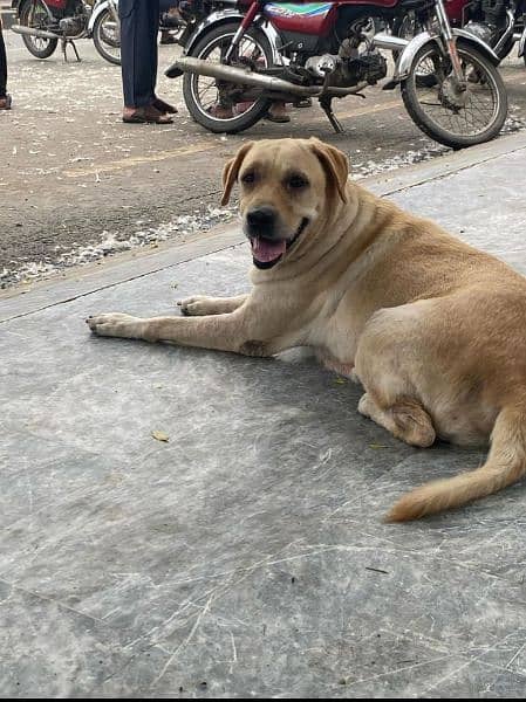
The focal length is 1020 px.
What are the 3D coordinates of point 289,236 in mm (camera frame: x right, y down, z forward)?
(98, -414, 3688)

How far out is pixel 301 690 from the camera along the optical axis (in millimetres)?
2059

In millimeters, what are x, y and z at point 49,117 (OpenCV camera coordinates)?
(-1981, -2171, 9461)

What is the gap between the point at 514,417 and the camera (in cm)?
285

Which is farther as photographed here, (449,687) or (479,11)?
(479,11)

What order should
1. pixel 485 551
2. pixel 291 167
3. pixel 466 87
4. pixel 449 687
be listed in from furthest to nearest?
pixel 466 87 > pixel 291 167 > pixel 485 551 > pixel 449 687

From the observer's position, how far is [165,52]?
14750 millimetres

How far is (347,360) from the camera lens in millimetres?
3654

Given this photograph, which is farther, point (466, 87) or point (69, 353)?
point (466, 87)

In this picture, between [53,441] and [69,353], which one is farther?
[69,353]

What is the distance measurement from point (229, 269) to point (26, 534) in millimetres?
2404

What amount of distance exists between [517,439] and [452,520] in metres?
0.31

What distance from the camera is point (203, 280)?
185 inches

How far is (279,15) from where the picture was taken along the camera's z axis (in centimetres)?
872

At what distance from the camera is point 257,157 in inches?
149

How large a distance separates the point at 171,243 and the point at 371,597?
11.6ft

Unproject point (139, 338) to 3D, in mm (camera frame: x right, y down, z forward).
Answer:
(-484, -48, 4004)

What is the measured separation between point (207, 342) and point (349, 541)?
1.48m

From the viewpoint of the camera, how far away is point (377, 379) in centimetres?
328

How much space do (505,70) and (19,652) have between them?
1194cm

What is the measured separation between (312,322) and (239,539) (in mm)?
1349

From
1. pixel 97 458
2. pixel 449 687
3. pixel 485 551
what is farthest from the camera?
pixel 97 458

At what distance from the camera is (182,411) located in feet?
11.1
